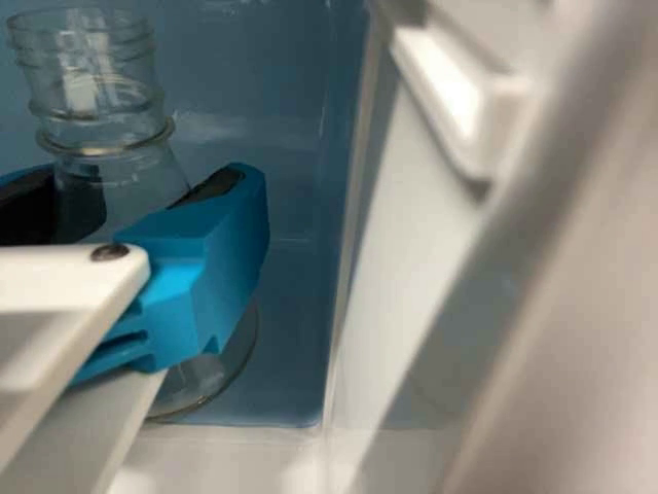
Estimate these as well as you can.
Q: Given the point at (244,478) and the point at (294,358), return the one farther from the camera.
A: The point at (294,358).
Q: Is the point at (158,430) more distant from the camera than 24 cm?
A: No.
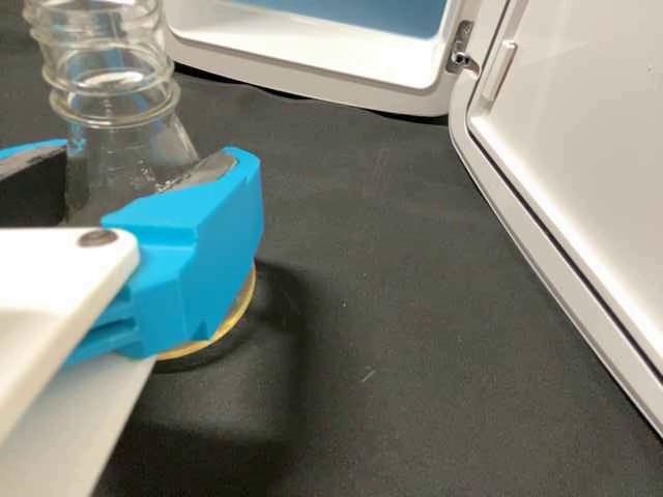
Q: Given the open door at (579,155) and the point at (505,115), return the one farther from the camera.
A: The point at (505,115).
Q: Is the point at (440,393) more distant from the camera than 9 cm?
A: Yes.
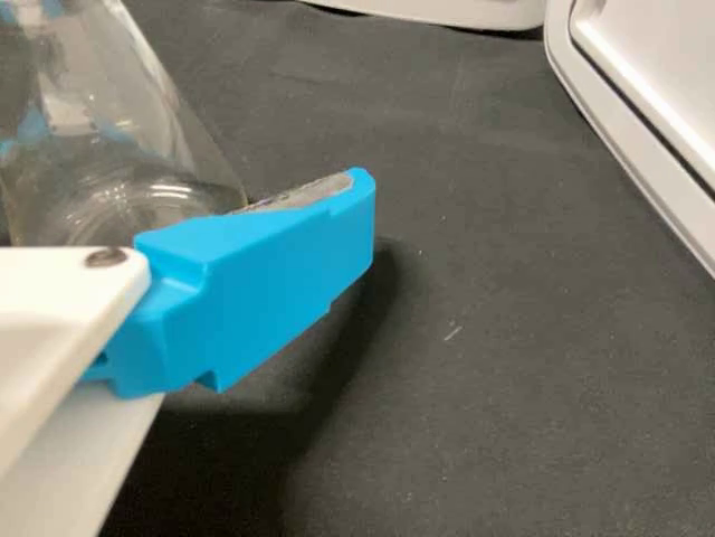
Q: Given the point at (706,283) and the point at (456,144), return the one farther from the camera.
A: The point at (456,144).
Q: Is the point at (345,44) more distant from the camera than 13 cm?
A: Yes.
